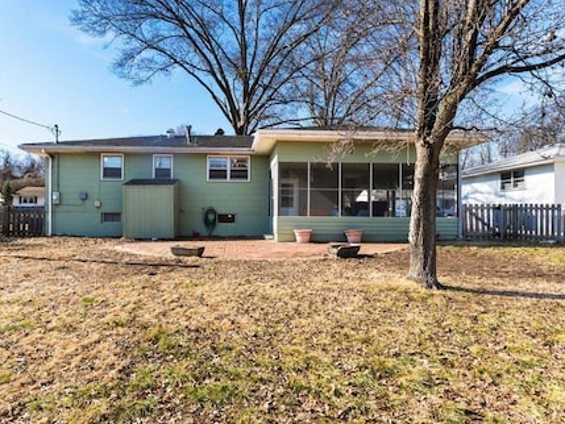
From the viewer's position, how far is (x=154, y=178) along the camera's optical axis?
1393 cm

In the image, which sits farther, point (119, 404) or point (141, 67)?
point (141, 67)

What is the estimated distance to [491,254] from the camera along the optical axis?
31.4 feet

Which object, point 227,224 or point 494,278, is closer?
point 494,278

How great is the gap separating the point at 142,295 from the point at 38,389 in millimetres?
2359

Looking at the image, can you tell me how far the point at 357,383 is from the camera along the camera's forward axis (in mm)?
3303

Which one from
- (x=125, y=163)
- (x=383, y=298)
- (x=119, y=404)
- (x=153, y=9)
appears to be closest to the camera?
(x=119, y=404)

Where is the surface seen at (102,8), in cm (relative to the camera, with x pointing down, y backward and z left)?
(-1103, -2068, 983)

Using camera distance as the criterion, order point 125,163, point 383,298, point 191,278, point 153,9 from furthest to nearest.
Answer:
point 153,9 → point 125,163 → point 191,278 → point 383,298

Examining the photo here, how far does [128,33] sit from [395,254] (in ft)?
66.6

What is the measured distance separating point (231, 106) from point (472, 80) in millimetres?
20878

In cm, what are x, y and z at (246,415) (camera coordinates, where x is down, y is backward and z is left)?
(150, -285, 27)

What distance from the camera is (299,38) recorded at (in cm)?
2159

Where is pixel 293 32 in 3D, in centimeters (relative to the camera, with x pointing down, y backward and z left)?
(-1036, -2263, -54)

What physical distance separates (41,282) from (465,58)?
23.3 feet

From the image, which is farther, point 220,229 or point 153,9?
point 153,9

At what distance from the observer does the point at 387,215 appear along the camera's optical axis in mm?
12288

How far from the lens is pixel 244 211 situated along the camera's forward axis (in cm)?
1419

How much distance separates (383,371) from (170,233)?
1033cm

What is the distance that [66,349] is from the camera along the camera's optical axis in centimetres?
378

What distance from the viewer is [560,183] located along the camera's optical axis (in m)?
16.7

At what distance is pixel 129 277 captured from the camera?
659 cm

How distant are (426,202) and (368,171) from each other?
20.8 ft
